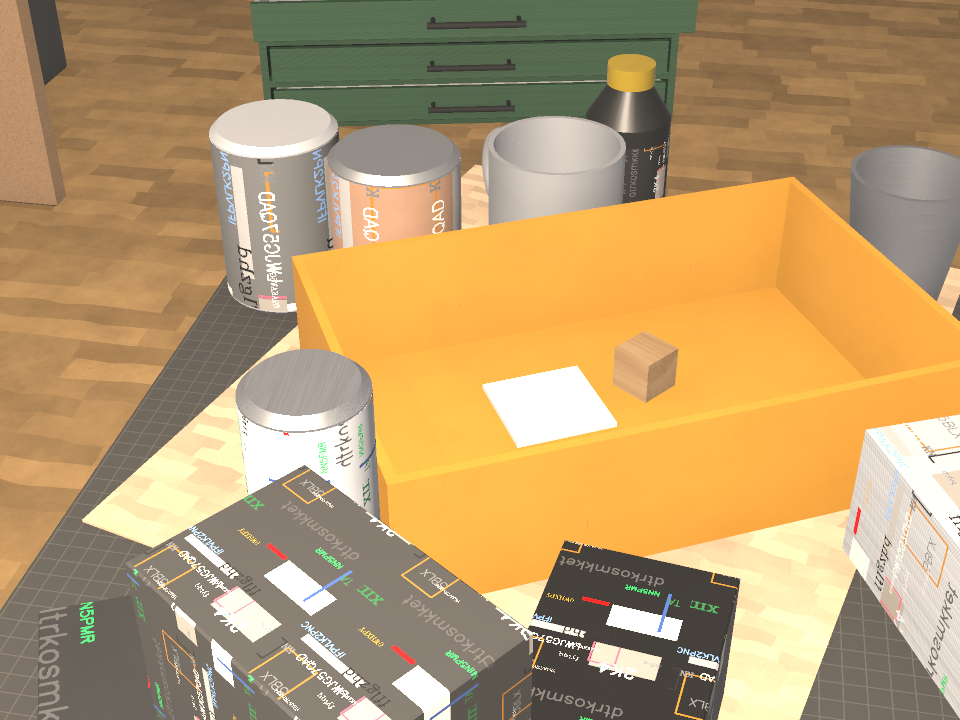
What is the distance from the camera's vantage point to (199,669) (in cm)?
37.4

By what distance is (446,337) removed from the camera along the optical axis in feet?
2.536

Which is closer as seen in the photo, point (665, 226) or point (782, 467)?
point (782, 467)

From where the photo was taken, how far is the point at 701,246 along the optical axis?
795mm

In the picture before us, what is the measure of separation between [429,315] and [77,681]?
30.9 centimetres

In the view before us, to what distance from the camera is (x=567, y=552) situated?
21.23 inches

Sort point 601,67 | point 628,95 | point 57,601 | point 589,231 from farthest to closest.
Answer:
1. point 601,67
2. point 628,95
3. point 589,231
4. point 57,601

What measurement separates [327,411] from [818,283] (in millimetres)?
378

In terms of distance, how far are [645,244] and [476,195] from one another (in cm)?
19.1

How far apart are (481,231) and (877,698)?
0.322 m

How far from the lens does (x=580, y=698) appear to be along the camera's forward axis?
0.477 m

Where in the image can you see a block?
(645, 366)

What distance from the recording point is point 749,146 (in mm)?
2459

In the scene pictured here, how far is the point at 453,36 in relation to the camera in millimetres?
2211

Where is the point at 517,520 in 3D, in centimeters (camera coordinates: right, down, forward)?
(1.7, 7.1, 59.6)

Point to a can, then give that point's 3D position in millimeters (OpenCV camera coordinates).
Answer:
(271, 195), at (-118, -93, 761)

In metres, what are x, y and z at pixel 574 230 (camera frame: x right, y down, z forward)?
(0.053, -0.073, 0.761)

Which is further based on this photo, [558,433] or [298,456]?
[558,433]

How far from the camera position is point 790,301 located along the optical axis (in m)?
0.815
